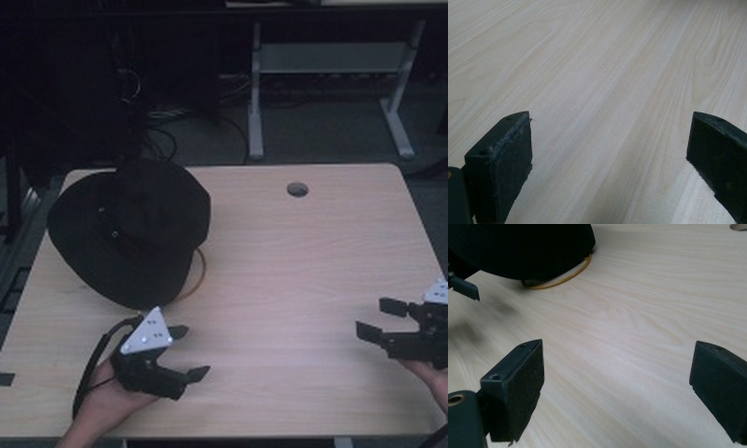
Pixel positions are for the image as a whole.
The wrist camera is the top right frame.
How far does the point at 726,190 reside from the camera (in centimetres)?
8.0

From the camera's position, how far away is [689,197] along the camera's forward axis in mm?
150

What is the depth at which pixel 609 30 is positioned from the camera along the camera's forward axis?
9.89 inches

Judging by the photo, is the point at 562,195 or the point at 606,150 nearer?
the point at 562,195

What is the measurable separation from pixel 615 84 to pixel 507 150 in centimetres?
14.2

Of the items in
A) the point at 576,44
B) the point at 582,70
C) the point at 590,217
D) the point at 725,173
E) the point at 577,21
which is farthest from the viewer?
the point at 577,21

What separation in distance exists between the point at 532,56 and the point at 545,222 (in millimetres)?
150

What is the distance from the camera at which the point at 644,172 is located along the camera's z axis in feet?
0.521

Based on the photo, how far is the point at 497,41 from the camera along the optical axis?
0.230 metres

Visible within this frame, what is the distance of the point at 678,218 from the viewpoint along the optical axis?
143mm

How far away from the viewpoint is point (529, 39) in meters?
0.234

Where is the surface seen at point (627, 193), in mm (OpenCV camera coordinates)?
(19, 53, 149)

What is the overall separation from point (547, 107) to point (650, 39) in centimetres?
13.6

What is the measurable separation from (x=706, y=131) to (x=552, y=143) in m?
0.109

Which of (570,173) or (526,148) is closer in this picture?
(526,148)

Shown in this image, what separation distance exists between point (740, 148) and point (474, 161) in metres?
0.082

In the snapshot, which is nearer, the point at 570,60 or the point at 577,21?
the point at 570,60

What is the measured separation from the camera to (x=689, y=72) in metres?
0.218

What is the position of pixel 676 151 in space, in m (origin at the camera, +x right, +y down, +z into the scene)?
(0.058, 0.029, 0.170)

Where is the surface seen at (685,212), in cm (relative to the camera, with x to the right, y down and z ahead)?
(5.5, 6.3, 14.5)

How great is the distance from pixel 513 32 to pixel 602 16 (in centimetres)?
10.1

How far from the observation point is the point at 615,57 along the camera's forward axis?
225 mm

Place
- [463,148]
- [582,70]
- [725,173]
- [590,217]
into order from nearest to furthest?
[725,173]
[590,217]
[463,148]
[582,70]
